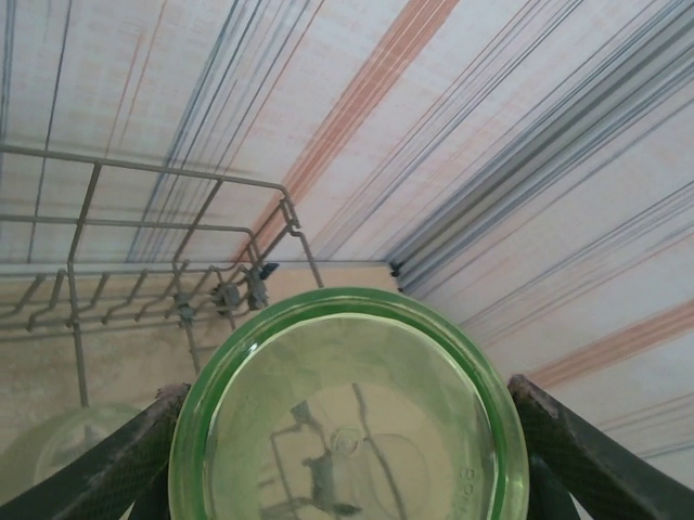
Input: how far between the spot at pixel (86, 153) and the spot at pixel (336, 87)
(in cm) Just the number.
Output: 20.8
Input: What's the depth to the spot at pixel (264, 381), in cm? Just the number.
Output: 8.7
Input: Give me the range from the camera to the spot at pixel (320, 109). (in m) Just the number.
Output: 0.379
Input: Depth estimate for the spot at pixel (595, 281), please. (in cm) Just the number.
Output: 52.1
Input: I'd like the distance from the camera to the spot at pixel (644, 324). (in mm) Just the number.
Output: 485
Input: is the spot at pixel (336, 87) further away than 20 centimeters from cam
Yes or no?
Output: Yes
